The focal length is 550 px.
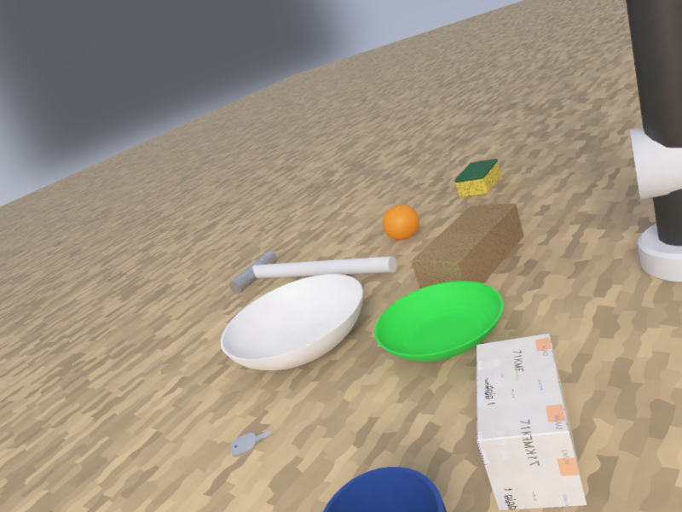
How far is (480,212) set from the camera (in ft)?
2.611

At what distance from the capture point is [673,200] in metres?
0.562

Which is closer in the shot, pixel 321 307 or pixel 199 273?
pixel 321 307

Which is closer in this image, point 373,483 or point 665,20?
point 373,483

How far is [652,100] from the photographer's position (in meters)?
0.524

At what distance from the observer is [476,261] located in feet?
2.322

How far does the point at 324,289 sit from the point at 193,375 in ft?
0.715

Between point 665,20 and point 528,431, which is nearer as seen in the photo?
point 528,431

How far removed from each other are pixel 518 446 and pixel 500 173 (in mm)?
753

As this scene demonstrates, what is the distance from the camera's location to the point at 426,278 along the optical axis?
0.728m

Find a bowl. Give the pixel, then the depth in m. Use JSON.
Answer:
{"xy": [294, 322], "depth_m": 0.792}

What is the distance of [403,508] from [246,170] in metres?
1.788

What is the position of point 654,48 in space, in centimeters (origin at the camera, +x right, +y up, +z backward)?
(28.1, 18.6, -49.6)

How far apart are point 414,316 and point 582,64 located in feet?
4.467

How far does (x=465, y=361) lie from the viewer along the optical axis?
0.590 m

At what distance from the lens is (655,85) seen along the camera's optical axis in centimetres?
51.4

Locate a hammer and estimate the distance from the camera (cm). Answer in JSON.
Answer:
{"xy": [309, 269], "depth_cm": 92.1}

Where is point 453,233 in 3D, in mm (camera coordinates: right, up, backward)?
(155, 31, -762)

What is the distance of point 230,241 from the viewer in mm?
1293

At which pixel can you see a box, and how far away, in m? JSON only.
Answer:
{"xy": [470, 246], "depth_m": 0.708}
